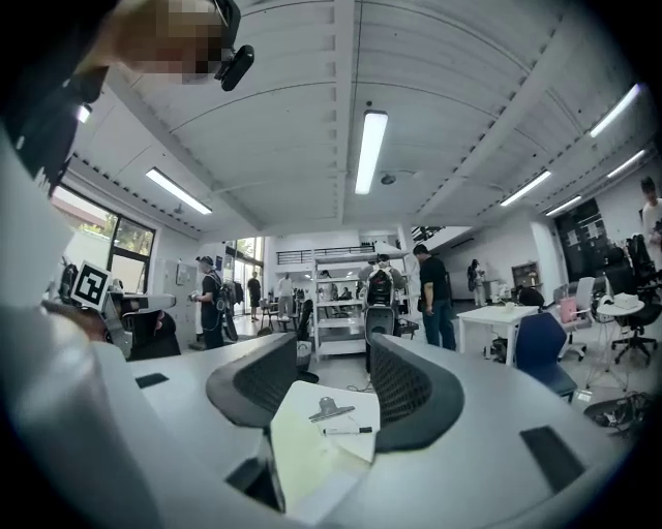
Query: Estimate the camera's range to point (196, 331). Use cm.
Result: It's roughly 275.4 cm from the lens.
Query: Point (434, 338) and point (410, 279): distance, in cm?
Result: roughly 122.2 cm
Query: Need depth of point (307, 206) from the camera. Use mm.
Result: 2915 mm.
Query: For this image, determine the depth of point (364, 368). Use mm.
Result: I'd estimate 2071 mm.
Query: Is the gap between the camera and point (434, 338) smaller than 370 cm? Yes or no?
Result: Yes
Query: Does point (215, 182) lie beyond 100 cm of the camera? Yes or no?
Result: Yes
